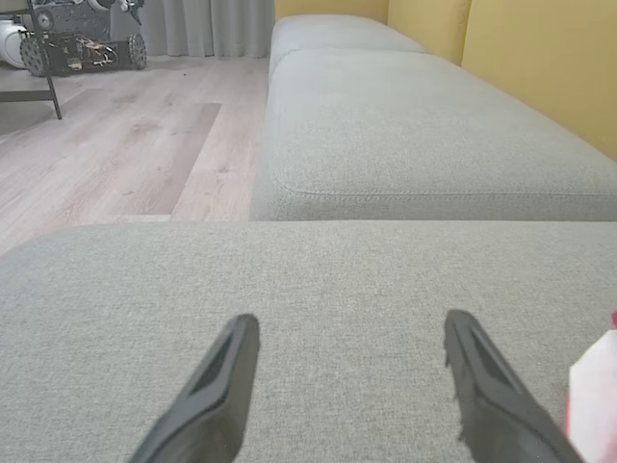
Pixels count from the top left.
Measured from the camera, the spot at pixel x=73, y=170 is 159.2 centimeters away.
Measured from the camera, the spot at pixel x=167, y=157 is 171.9 centimeters away.
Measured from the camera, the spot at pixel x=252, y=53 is 368.5 centimeters away.
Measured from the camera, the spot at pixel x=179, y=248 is 40.3 centimeters away.
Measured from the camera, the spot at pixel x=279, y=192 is 63.2 centimeters away.
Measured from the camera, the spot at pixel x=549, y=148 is 69.3 centimeters away.
